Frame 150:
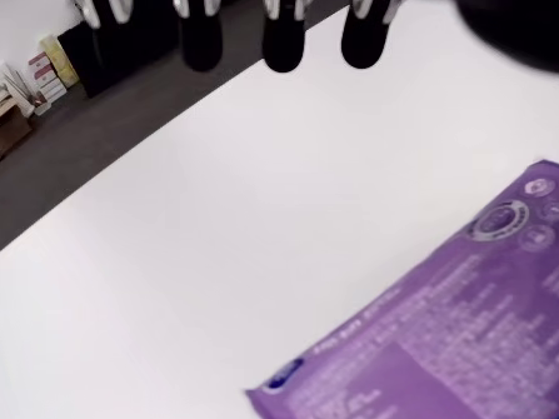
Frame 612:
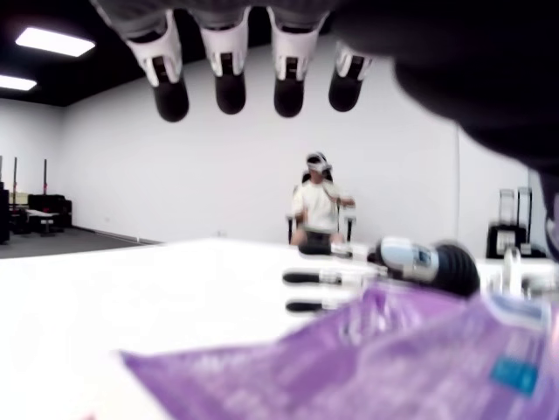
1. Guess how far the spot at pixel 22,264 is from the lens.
0.459 metres
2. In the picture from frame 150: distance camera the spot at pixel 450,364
0.104 metres
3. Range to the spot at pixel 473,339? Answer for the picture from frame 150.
0.106 metres
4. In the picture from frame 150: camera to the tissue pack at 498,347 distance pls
0.101 metres
